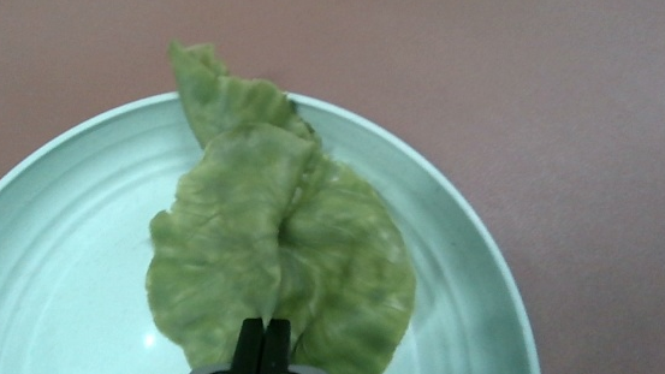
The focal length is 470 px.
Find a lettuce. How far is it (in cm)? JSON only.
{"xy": [279, 253], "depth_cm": 16.6}
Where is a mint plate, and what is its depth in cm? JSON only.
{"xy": [27, 290], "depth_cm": 16.9}
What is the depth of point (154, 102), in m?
0.179
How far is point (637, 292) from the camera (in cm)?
17.8
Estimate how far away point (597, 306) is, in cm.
17.6
